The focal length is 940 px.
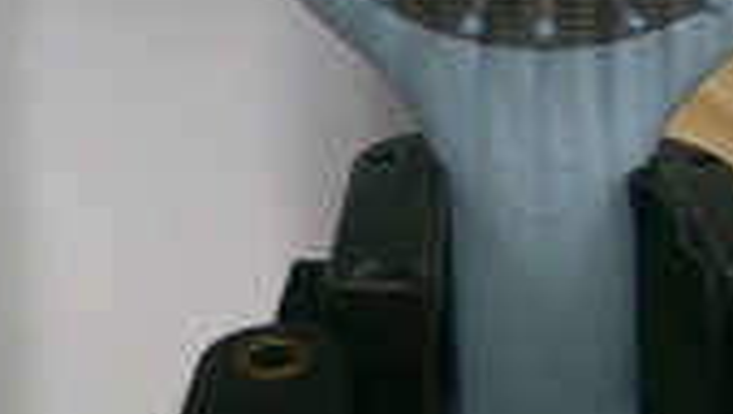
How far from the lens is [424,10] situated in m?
0.074

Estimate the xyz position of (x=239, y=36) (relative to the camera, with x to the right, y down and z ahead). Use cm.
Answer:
(-3.6, -4.9, 27.2)

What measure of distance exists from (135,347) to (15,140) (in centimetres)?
6.1

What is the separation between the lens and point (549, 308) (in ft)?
0.249

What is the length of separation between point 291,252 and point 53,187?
0.064 m

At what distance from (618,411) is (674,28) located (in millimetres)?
32

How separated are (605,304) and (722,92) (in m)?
0.164

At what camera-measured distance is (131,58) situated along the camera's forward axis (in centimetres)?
26.0

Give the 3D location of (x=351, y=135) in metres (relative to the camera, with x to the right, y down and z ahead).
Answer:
(-0.004, -0.021, 0.275)

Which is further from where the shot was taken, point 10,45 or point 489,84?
point 10,45

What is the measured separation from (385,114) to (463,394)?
0.207 metres

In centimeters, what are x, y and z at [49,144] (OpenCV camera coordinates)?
(-8.1, -1.7, 24.8)

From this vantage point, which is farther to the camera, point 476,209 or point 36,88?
point 36,88

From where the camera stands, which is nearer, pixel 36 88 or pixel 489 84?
pixel 489 84

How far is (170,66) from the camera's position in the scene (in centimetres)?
26.3

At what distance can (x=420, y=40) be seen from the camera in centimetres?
7.5

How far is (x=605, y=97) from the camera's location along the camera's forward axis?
0.238 feet

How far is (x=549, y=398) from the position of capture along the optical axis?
7.6 centimetres

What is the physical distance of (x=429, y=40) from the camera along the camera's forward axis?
0.244 ft

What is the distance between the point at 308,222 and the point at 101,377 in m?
0.067

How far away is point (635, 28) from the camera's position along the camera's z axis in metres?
0.071
